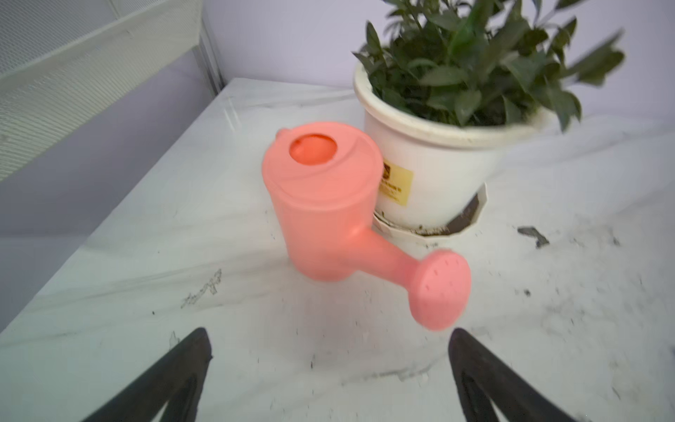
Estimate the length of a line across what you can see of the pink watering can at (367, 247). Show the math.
Real span ~ 17.6 cm
Opposite edges: (278, 131), (432, 330)
Span in pixels = sqrt((432 - 278)**2 + (330 - 131)**2) = 252 px
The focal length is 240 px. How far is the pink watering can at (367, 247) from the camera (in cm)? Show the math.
Depth = focal length * real span / span in pixels = 240 * 17.6 / 252 = 16.8 cm
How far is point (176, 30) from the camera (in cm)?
24.6
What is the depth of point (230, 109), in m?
0.45
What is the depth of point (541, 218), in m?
0.29
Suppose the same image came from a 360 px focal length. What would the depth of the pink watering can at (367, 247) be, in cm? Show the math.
Depth = focal length * real span / span in pixels = 360 * 17.6 / 252 = 25.1 cm
